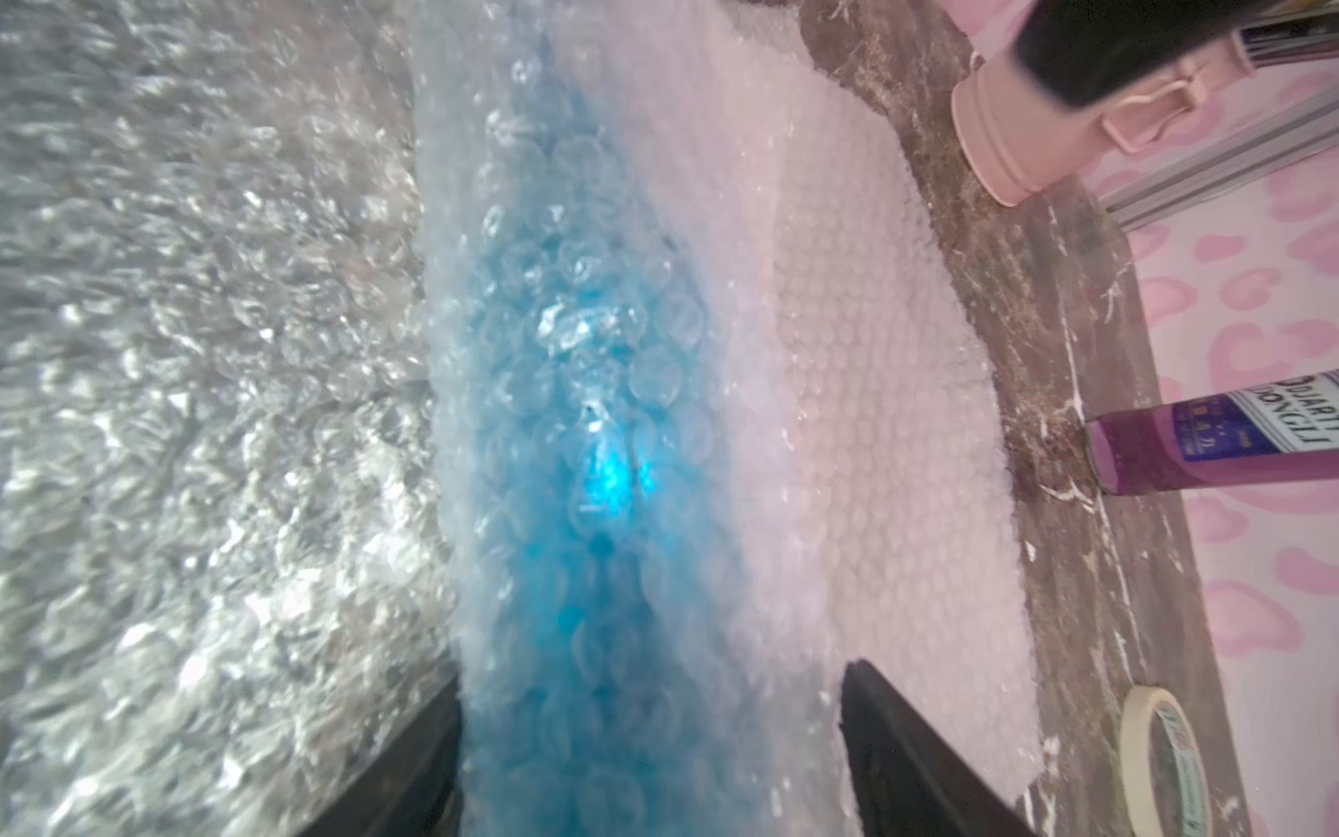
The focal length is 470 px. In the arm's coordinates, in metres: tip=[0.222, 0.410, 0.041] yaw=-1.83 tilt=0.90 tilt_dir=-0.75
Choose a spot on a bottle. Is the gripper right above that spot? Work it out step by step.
Bottle: pixel (1197, 440)
Going straight down, the gripper lands at: (603, 662)
Error right in the image ~ 0.347 m
Error up in the image ~ 0.094 m
Image right, in the arm's axes = (cos(yaw), sin(yaw)) = (cos(-1.83), sin(-1.83)) = (-0.256, -0.967)
Image up, in the arm's axes = (-sin(yaw), cos(yaw)) = (0.967, -0.256)
Move = error right * image right + error up * image up = 0.347 * (-0.256, -0.967) + 0.094 * (0.967, -0.256) = (0.002, -0.360) m
New position = tip + move = (0.222, 0.410) + (0.002, -0.360) = (0.224, 0.050) m
Distance to move = sqrt(0.002**2 + (-0.360)**2) = 0.360 m
Lined up (within 0.02 m)? 0.360 >= 0.02, so no
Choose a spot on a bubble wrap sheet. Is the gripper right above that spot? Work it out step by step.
Bubble wrap sheet: pixel (225, 605)
Going straight down, the gripper lands at: (603, 662)
Error right in the image ~ -0.078 m
Error up in the image ~ 0.013 m
Image right, in the arm's axes = (cos(yaw), sin(yaw)) = (cos(-1.83), sin(-1.83)) = (-0.256, -0.967)
Image up, in the arm's axes = (-sin(yaw), cos(yaw)) = (0.967, -0.256)
Move = error right * image right + error up * image up = -0.078 * (-0.256, -0.967) + 0.013 * (0.967, -0.256) = (0.033, 0.072) m
New position = tip + move = (0.222, 0.410) + (0.033, 0.072) = (0.255, 0.482) m
Distance to move = sqrt(0.033**2 + 0.072**2) = 0.079 m
Lined up (within 0.02 m)? 0.079 >= 0.02, so no
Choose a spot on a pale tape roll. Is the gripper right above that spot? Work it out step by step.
Pale tape roll: pixel (1151, 702)
Going straight down, the gripper lands at: (603, 662)
Error right in the image ~ 0.341 m
Error up in the image ~ -0.041 m
Image right, in the arm's axes = (cos(yaw), sin(yaw)) = (cos(-1.83), sin(-1.83)) = (-0.256, -0.967)
Image up, in the arm's axes = (-sin(yaw), cos(yaw)) = (0.967, -0.256)
Move = error right * image right + error up * image up = 0.341 * (-0.256, -0.967) + (-0.041) * (0.967, -0.256) = (-0.127, -0.319) m
New position = tip + move = (0.222, 0.410) + (-0.127, -0.319) = (0.095, 0.091) m
Distance to move = sqrt((-0.127)**2 + (-0.319)**2) = 0.343 m
Lined up (within 0.02 m)? 0.343 >= 0.02, so no
